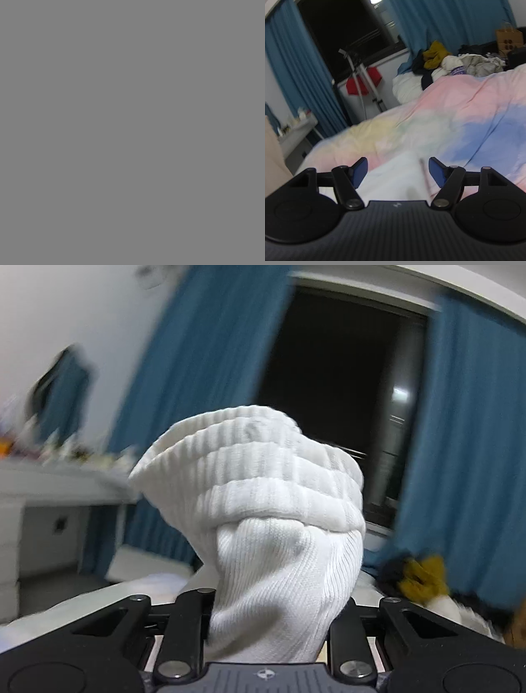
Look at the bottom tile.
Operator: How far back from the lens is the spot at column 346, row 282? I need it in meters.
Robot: 1.776 meters.
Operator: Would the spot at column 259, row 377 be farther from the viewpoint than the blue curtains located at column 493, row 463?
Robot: Yes.
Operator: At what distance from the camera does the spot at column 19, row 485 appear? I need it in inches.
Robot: 38.7 inches.
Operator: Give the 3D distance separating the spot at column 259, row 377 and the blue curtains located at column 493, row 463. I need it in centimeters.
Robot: 149.5 centimeters.
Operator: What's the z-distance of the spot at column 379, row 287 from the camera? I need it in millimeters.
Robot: 1722 millimeters.
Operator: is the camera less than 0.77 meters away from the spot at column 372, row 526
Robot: No.
